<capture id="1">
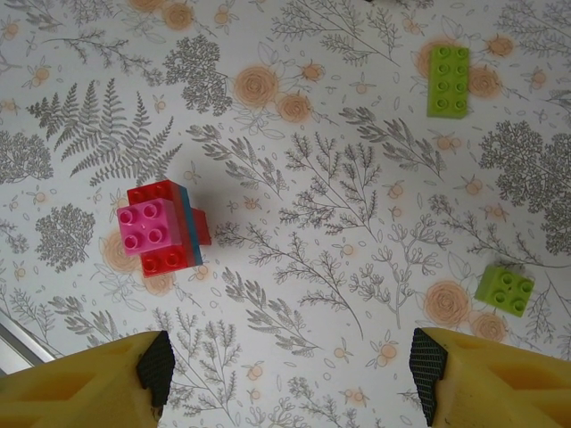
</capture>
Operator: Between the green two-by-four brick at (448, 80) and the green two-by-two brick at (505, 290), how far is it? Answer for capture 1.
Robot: 7.3 inches
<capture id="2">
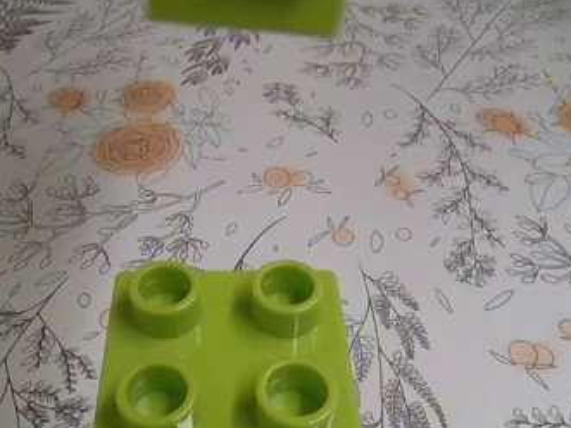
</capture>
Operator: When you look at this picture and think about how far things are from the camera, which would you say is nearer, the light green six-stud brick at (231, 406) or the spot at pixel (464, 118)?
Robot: The light green six-stud brick at (231, 406)
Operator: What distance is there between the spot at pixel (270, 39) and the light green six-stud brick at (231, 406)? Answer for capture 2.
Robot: 12.3 inches
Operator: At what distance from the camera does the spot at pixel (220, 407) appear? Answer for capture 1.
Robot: 11.9 inches
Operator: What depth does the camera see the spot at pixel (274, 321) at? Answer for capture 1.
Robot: 12.1 inches
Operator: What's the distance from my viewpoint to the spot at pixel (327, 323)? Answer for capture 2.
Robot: 3.5 inches
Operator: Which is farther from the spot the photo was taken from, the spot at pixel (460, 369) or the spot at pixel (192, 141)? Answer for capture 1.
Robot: The spot at pixel (192, 141)
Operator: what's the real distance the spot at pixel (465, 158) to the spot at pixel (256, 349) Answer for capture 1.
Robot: 10.0 inches
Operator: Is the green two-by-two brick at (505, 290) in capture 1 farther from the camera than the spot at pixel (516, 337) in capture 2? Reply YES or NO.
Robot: YES
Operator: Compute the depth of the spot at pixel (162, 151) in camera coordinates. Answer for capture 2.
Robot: 11.5 inches
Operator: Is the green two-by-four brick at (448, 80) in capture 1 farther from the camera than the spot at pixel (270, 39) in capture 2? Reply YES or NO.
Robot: NO
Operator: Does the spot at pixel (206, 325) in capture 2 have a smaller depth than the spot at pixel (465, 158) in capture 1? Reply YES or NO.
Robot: YES
